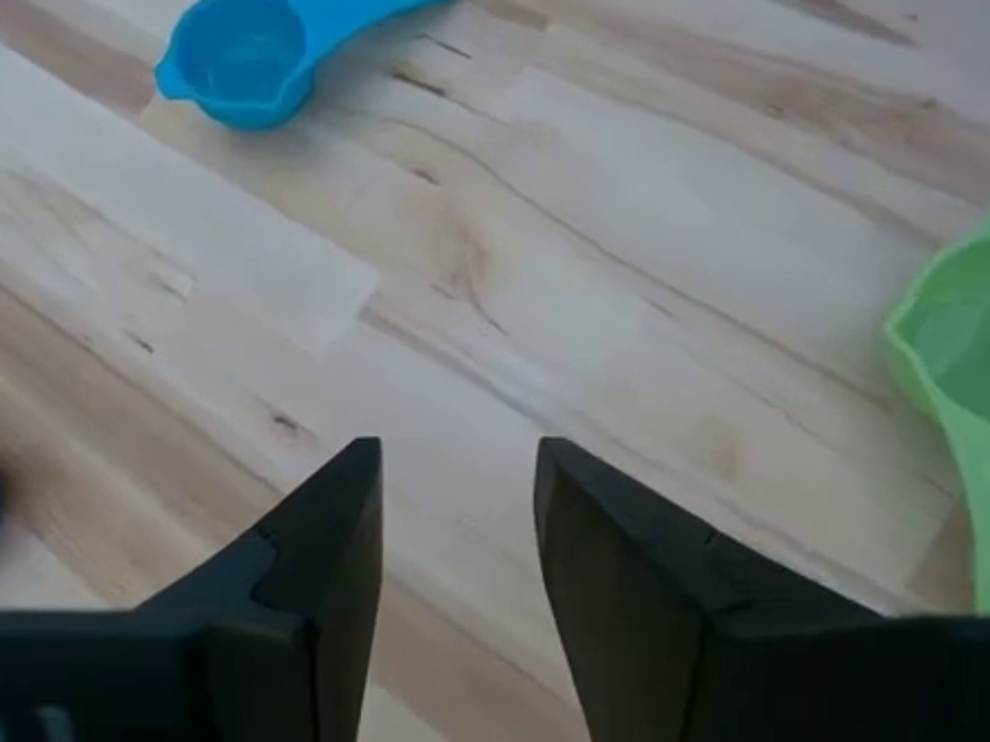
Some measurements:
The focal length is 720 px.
lateral correction for the green cup: right by 0.187 meters
jaw tips to the green cup forward along the tool axis: 0.131 meters
